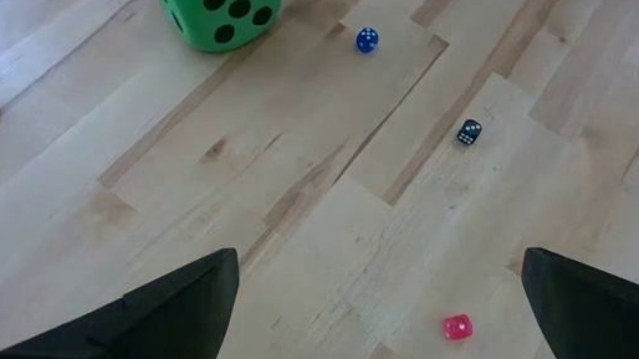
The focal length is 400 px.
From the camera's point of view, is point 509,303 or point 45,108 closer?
point 509,303

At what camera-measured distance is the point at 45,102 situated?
1.011 ft

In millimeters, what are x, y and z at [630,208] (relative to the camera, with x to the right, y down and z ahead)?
(238, 22, 289)

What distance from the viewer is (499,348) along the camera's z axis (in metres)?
0.248

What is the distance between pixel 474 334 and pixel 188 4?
28.8 cm

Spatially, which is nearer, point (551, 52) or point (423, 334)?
point (423, 334)

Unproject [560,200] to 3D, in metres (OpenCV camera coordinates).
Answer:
(0.181, 0.016, 0.290)

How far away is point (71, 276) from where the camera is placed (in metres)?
0.260

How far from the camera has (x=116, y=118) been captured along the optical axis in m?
0.305

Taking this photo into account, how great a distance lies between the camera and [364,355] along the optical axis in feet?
0.804

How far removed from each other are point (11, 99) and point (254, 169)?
0.185m

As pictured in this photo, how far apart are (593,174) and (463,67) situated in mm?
134

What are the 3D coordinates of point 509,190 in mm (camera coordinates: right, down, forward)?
(142, 8, 292)

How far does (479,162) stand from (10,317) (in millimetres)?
326

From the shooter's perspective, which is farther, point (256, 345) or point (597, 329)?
point (256, 345)

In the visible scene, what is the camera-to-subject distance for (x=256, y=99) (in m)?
0.315

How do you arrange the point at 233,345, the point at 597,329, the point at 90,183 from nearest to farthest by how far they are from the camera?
the point at 597,329 → the point at 233,345 → the point at 90,183

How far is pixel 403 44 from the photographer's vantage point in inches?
13.44

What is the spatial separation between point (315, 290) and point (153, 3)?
272mm

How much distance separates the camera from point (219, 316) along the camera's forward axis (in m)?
0.095

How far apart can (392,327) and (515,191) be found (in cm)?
13.7

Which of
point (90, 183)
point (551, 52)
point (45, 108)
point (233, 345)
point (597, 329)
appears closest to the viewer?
point (597, 329)

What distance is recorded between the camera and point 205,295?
0.289 feet
